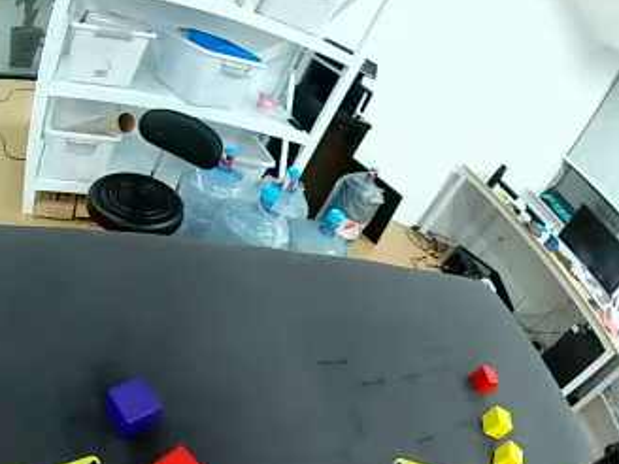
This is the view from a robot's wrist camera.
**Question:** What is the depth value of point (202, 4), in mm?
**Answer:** The depth is 1194 mm.

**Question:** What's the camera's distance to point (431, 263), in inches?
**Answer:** Point (431, 263) sits about 110.1 in away.

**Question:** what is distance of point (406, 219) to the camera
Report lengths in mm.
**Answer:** I'd estimate 3005 mm.

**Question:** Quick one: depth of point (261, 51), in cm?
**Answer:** About 180.0 cm from the camera.

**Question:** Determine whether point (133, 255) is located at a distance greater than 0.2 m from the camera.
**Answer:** Yes.

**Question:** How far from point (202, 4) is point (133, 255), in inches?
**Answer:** Approximately 45.9 in.

